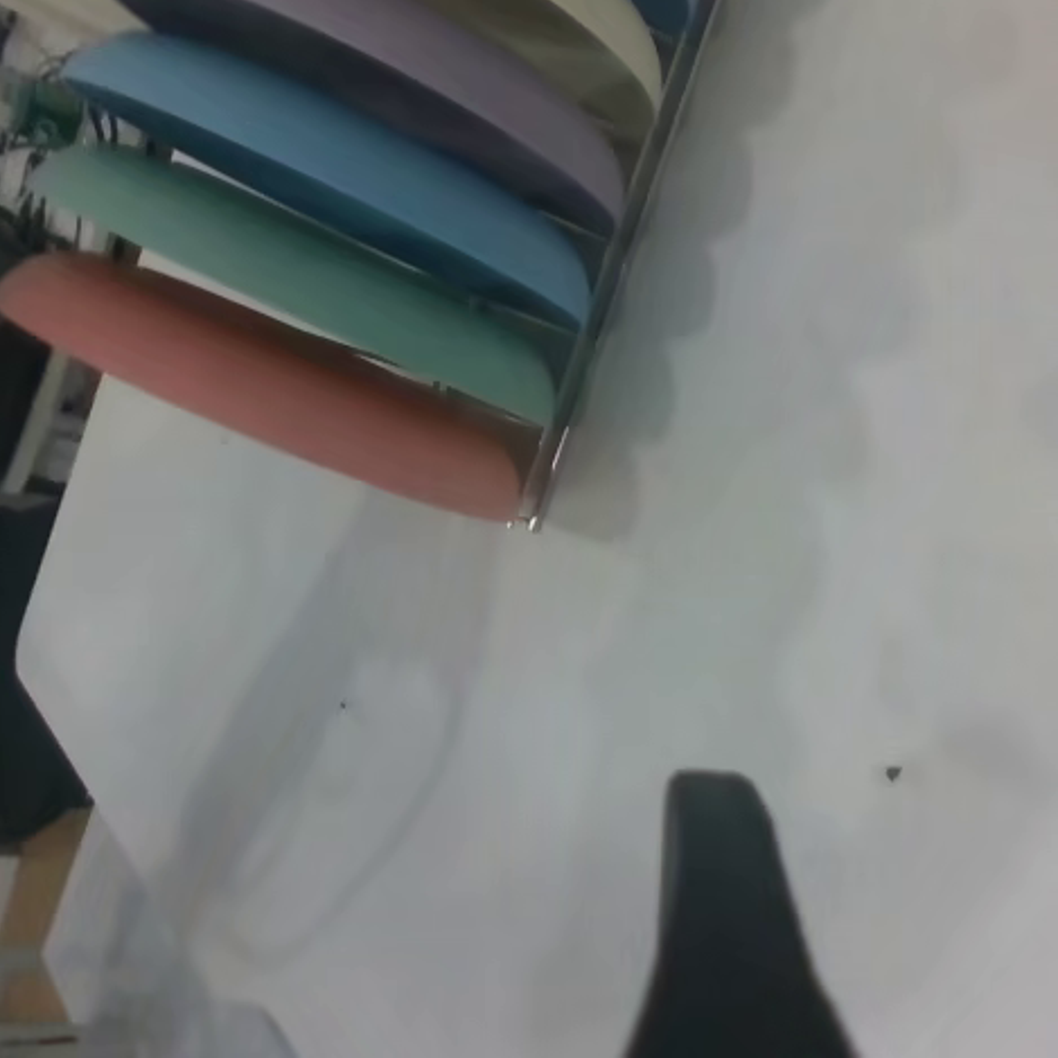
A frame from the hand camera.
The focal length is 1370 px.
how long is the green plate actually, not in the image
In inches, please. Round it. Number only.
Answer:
7
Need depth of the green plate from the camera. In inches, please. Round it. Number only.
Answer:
16
